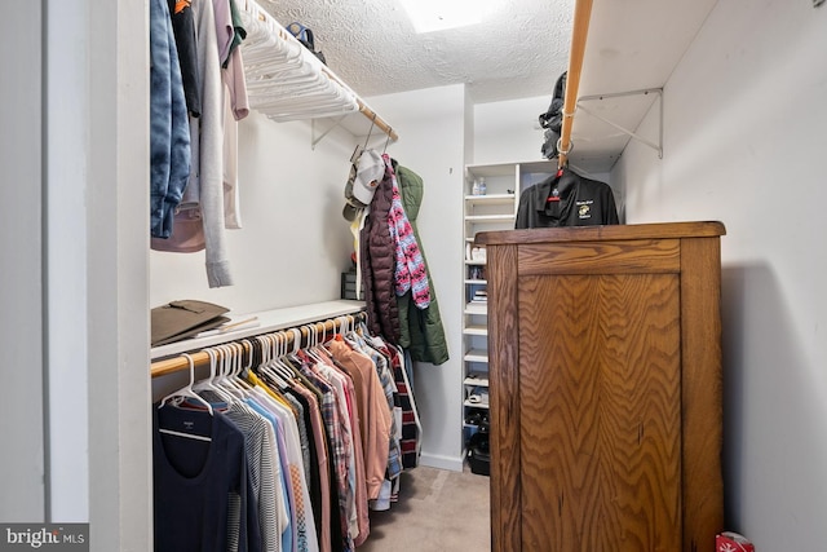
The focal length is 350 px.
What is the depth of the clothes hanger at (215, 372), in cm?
106.6
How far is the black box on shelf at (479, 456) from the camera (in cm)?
228.0
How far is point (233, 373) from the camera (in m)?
1.13
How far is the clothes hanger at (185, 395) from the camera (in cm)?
98.8
